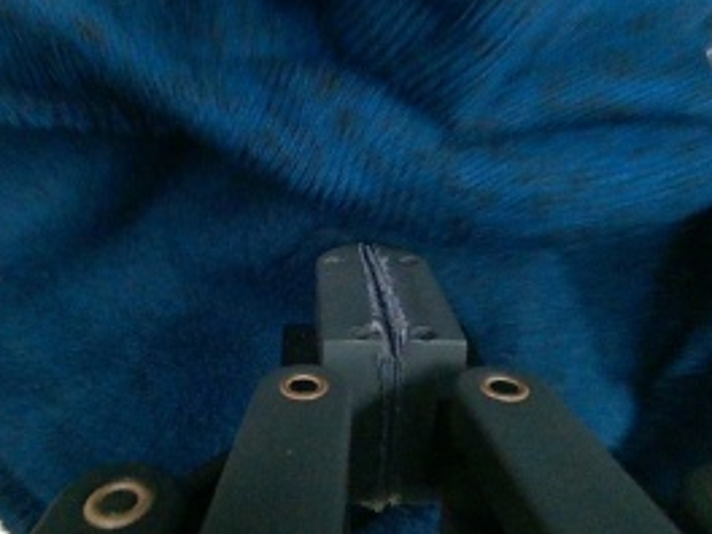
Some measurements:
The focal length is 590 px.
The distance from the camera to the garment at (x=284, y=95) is 11.4 centimetres.
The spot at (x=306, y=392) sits 7.2 centimetres from the camera.
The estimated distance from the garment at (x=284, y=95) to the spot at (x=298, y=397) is 6.6 centimetres.
